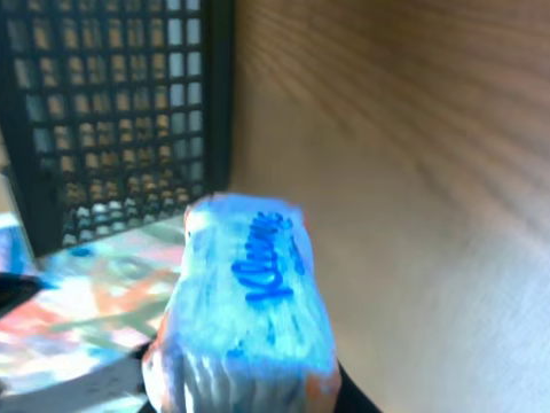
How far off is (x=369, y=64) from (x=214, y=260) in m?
0.21

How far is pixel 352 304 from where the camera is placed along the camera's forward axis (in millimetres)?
321

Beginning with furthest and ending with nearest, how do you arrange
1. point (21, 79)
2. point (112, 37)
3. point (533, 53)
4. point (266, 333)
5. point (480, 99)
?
point (112, 37)
point (21, 79)
point (480, 99)
point (533, 53)
point (266, 333)

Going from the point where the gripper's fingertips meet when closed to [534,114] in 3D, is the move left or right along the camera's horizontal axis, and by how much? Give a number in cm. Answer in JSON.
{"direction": "right", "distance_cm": 11.9}

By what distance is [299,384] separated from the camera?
0.195ft

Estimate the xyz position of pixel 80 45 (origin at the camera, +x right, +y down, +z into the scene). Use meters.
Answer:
(-0.200, -0.166, 0.364)

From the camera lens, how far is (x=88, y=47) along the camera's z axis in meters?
0.37

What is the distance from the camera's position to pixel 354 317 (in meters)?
0.32

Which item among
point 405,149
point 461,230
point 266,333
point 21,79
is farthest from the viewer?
point 21,79

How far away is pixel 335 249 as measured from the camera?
0.33m

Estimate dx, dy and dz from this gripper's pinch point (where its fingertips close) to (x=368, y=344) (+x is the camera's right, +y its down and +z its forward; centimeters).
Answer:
(8.4, 7.8, 21.6)

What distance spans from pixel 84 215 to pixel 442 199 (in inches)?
16.26

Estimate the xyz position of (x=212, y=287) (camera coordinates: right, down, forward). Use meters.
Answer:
(-0.013, 0.017, 0.076)

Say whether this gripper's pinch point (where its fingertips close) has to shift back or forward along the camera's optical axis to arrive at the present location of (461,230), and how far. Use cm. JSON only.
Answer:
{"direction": "forward", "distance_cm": 11.7}

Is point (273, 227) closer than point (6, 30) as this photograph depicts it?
Yes

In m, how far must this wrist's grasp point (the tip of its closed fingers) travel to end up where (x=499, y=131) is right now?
0.16

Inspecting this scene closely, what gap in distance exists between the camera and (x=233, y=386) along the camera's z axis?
0.06m

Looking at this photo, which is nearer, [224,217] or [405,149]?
[224,217]

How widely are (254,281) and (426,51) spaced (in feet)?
0.61

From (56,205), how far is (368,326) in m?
0.37

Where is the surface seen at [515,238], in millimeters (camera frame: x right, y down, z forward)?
(114, 15, 186)

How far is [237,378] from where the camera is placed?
0.201 feet

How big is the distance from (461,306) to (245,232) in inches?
7.08

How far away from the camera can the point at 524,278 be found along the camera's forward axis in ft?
0.61

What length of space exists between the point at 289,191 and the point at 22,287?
0.26 m

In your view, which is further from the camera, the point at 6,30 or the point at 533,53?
the point at 6,30

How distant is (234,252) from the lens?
84mm
